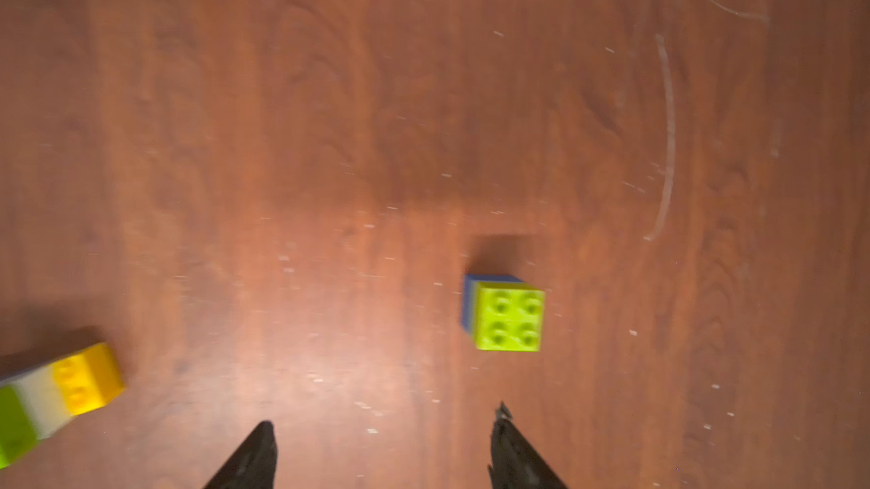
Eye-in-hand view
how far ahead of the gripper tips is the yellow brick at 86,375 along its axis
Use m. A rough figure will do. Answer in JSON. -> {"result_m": 0.07}
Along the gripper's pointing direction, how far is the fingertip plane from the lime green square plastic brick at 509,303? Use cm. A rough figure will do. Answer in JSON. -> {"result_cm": 8}
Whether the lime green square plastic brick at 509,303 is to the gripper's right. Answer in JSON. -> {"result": true}
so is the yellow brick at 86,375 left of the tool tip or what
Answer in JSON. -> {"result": true}
